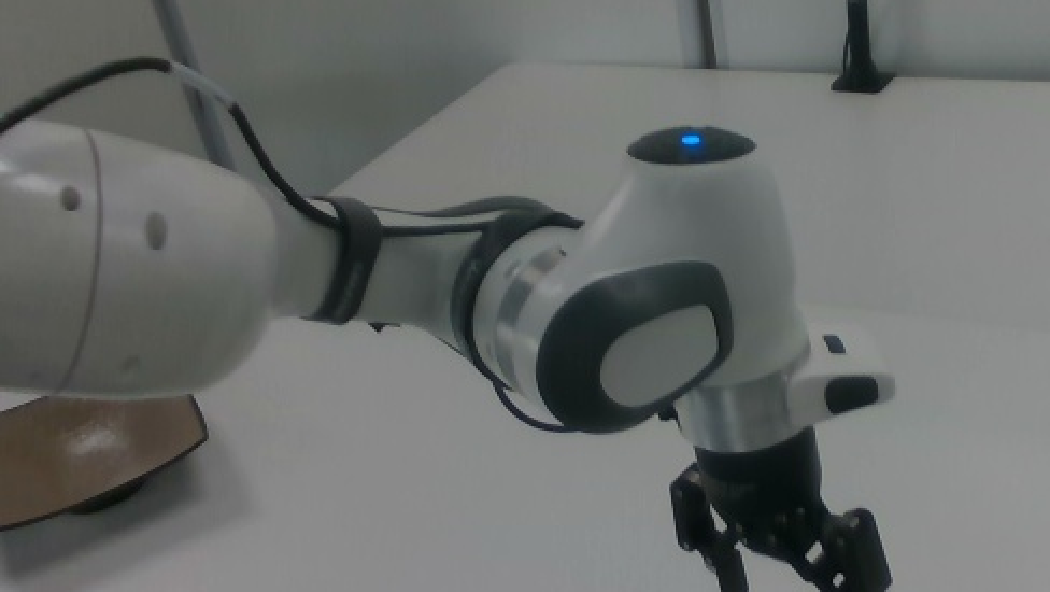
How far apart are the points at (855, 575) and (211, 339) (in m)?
0.415
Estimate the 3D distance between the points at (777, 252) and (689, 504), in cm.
21.9
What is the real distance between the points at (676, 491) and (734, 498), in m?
0.081
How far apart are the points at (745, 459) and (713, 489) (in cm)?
3.8
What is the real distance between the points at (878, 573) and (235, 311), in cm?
43.4
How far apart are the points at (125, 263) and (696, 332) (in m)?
0.278
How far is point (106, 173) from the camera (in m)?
0.502
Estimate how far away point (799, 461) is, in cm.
77.2
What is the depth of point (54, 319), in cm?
49.1
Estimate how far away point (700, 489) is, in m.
0.848
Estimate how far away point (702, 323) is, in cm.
67.0
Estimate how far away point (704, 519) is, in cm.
88.5
